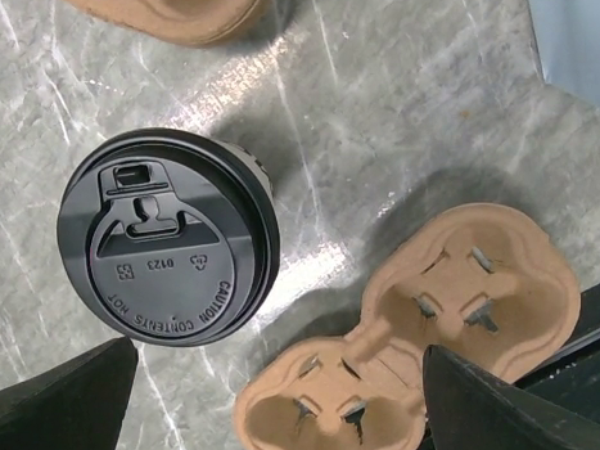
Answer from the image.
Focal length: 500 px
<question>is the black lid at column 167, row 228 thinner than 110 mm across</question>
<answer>Yes.</answer>
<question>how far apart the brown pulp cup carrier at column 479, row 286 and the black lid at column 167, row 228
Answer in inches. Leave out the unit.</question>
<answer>8.0</answer>
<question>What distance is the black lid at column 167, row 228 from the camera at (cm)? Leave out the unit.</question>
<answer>19.1</answer>
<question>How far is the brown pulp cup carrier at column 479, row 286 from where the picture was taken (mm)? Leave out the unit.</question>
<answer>312</answer>
